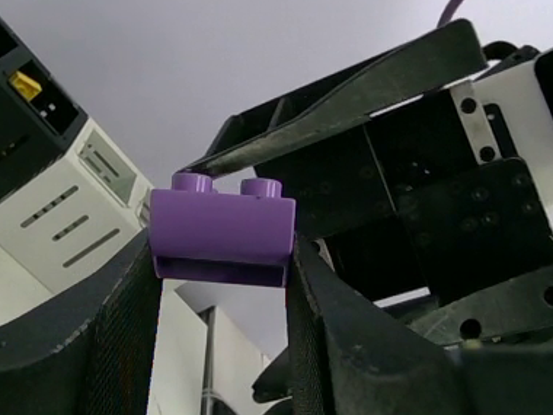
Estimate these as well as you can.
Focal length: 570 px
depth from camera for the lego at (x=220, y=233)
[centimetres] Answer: 12.2 centimetres.
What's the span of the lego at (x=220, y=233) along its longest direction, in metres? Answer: 0.031 metres.
